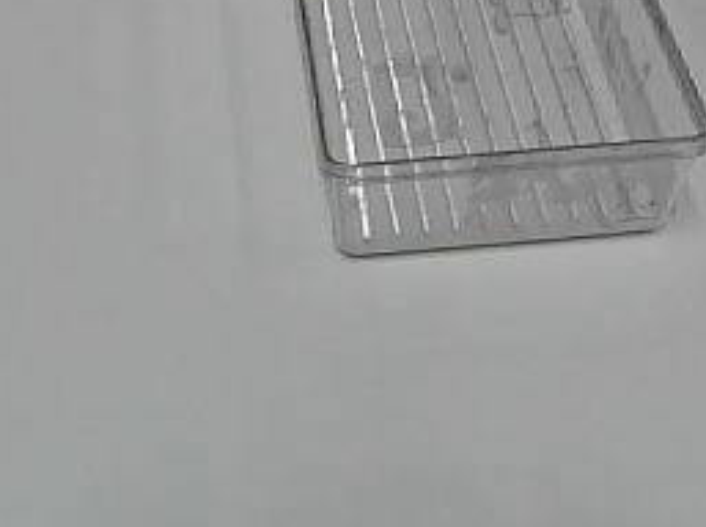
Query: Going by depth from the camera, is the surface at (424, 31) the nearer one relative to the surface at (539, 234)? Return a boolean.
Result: False
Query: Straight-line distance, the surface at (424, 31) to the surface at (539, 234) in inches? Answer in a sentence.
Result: Measured point to point, the surface at (424, 31) and the surface at (539, 234) are 4.9 in apart.
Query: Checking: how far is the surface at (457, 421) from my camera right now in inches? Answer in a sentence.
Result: The surface at (457, 421) sits 17.2 in from the camera.
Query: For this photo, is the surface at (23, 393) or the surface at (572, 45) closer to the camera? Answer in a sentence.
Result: Depth-wise, of the surface at (23, 393) and the surface at (572, 45), the nearer is the surface at (23, 393).
